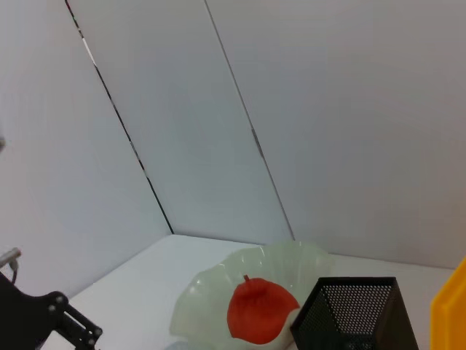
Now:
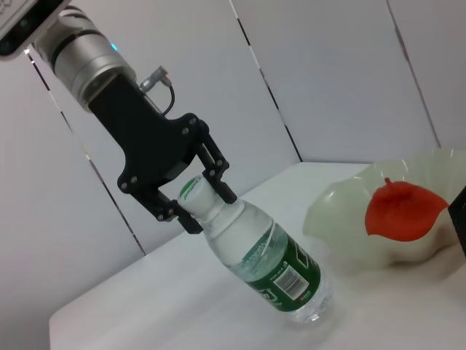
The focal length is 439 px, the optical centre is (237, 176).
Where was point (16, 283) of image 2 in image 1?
out of view
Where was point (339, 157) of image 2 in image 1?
[208, 232]
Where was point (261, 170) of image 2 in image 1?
[132, 245]
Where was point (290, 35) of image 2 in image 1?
[159, 119]
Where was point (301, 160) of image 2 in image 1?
[172, 232]
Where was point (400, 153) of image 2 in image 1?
[260, 234]
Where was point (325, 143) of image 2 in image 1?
[194, 218]
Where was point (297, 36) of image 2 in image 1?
[165, 121]
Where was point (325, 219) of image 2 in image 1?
[191, 313]
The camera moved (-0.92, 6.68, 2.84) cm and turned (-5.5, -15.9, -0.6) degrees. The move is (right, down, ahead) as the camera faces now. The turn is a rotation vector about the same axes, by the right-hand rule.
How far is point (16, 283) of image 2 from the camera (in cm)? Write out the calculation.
Match in image 1: out of view, so can't triangulate
Estimated depth ≈ 80.3 cm
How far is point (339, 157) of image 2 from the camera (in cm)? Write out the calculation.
Match in image 1: (208, 232)
Lens distortion: small
Without the rotation = (208, 232) rotated by (5.5, 15.9, 0.6) degrees = (331, 190)
Disparity in y = 190 - 157 = 33 px
Pixels from centre = 190 - 176 = 14 px
Depth = (focal length * move down - pixels from centre * move ahead) / disparity = (439 * 6.68 - 14 * 2.84) / 33 = (2932.52 - 39.76) / 33 = 2892.76 / 33 = 87.7 cm
